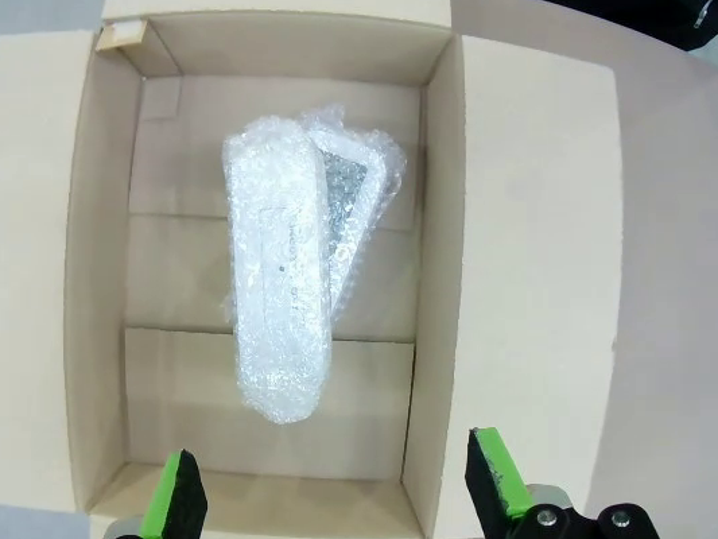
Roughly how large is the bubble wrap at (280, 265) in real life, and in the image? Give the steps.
Physical size ≈ 17.3 cm
Opposite edges: (270, 117), (291, 421)
Size in pixels = √((291 − 270)² + (421 − 117)²) = 305 px
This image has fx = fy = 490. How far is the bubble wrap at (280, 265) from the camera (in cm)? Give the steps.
Depth = focal length × physical size / size in pixels = 490 × 17.3 / 305 = 27.8 cm
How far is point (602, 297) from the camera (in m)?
0.289
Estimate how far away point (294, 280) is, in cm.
26.4
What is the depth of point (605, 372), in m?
0.294
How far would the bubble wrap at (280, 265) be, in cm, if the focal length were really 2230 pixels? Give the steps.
Depth = focal length × physical size / size in pixels = 2230 × 17.3 / 305 = 126.5 cm
